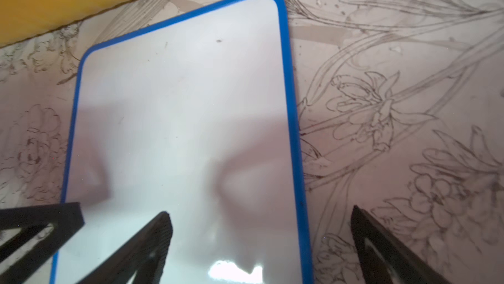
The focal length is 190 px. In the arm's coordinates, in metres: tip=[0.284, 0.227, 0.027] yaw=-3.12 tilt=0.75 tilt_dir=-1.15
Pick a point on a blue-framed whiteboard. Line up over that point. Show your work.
Blue-framed whiteboard: pixel (183, 138)
Spot straight below the gripper: (272, 213)
Gap right in the picture ≈ -0.068 m
Gap up in the picture ≈ 0.043 m
Picture right, in the arm's axes = (cos(yaw), sin(yaw)) = (cos(-3.12), sin(-3.12)) = (-1.000, -0.022)
Picture up, in the arm's axes = (-sin(yaw), cos(yaw)) = (0.022, -1.000)
Move = gap right * picture right + gap up * picture up = -0.068 * (-1.000, -0.022) + 0.043 * (0.022, -1.000) = (0.069, -0.042) m
Goal = tip + move = (0.284, 0.227) + (0.069, -0.042) = (0.353, 0.185) m
Length of the move = sqrt(0.069^2 + (-0.042)^2) = 0.081 m
Already lined up (within 0.02 m)? 0.081 >= 0.02, so no
